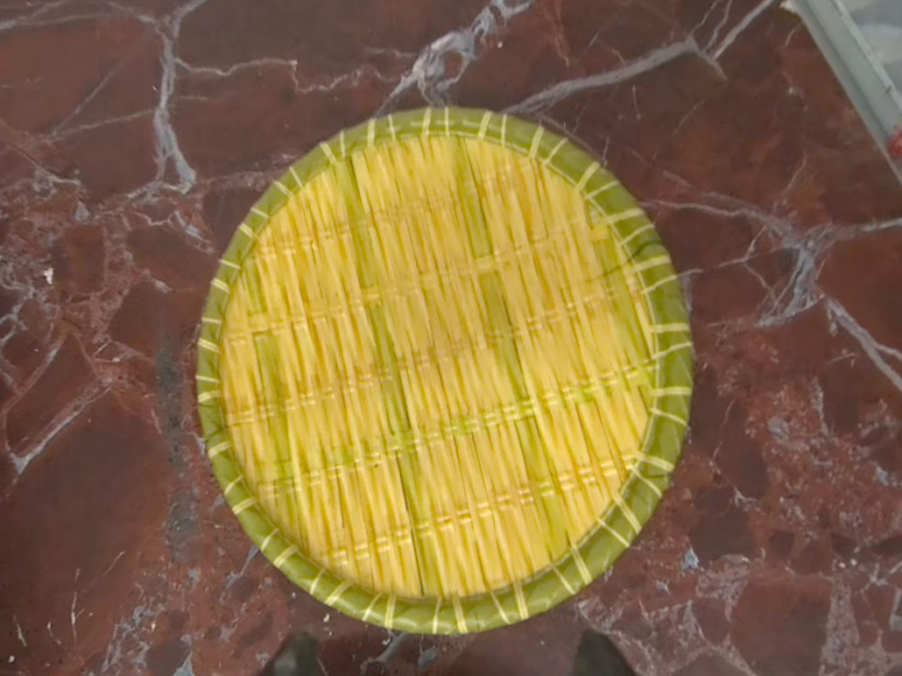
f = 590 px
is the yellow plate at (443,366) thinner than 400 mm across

yes

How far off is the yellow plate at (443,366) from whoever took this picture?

~9.1 in

